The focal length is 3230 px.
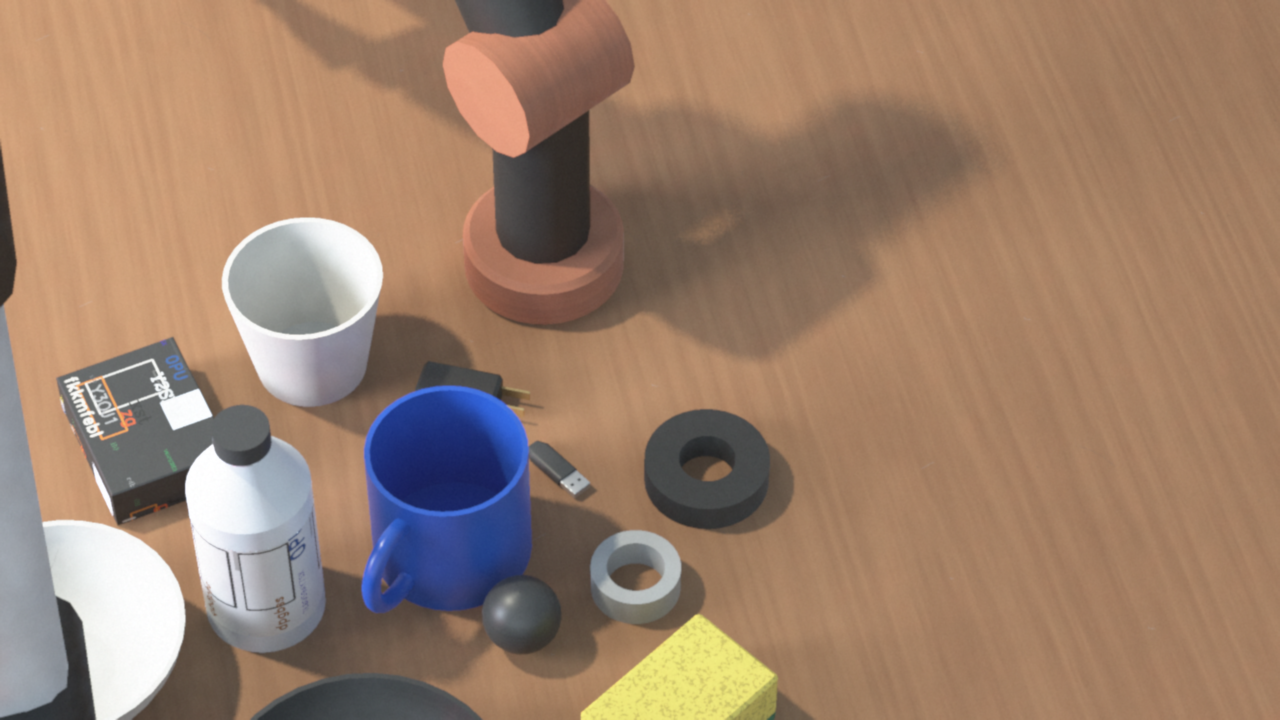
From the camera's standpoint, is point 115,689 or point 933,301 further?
point 933,301

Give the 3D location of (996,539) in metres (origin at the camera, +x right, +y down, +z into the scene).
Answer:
(0.198, 0.100, 1.800)

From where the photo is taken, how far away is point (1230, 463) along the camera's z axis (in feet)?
6.02

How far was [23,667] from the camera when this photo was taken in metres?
1.45

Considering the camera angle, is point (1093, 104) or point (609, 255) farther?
point (1093, 104)

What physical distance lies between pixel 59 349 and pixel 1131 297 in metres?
0.63

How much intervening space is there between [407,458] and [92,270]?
0.26 metres

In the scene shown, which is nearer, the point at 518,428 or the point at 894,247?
the point at 518,428

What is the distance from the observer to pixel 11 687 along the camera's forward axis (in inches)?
57.44

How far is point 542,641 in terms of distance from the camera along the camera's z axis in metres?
1.73

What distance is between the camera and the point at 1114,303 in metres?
1.91

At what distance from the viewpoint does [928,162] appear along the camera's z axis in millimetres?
1979

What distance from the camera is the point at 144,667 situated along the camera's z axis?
1731mm

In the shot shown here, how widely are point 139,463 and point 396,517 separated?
0.558 feet

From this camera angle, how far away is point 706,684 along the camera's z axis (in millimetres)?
1690

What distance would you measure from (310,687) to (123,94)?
490mm

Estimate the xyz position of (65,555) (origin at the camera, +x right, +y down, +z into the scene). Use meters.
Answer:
(-0.312, 0.106, 1.756)
